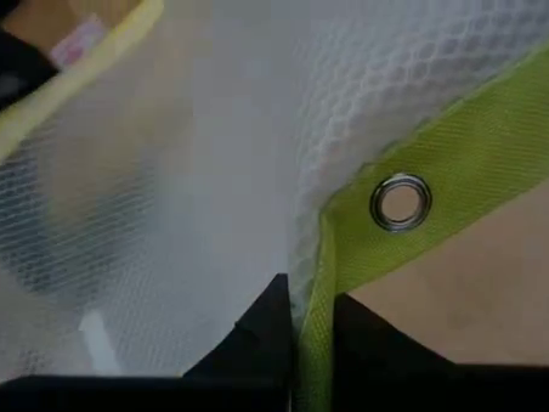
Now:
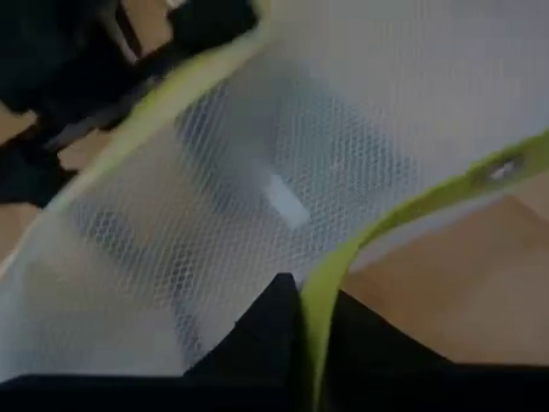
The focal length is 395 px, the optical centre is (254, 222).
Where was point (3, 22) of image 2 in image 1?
moved
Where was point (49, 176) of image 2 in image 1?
moved
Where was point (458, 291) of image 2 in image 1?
out of view
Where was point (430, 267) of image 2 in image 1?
out of view
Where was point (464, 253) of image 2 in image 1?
out of view
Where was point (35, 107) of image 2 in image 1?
moved
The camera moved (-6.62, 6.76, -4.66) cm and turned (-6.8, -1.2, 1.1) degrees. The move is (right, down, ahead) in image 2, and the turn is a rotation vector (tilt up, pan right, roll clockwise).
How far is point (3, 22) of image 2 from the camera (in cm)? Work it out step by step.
Same point in image 1: it moved, so can't triangulate
Depth ≈ 14.3 cm
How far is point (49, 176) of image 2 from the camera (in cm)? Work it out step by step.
Same point in image 1: it moved, so can't triangulate
Depth ≈ 20.0 cm
